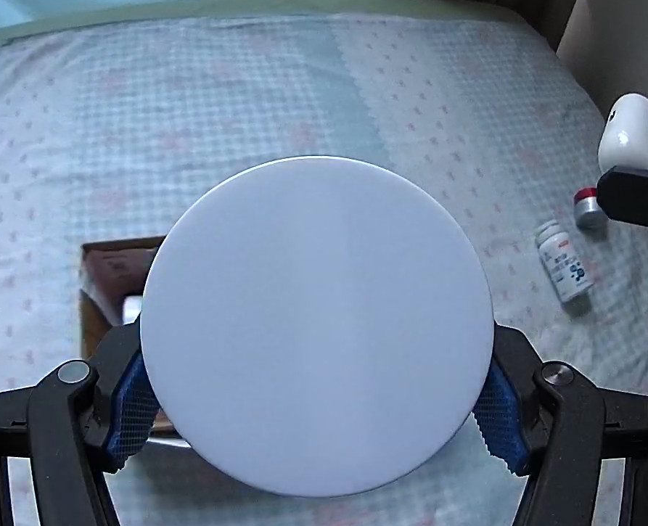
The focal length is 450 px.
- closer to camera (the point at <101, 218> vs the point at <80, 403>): The point at <80, 403>
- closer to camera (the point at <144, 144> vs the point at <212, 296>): The point at <212, 296>
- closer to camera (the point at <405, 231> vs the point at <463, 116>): The point at <405, 231>
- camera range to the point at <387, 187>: 8.4 centimeters
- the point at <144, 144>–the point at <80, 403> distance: 51.0 centimeters
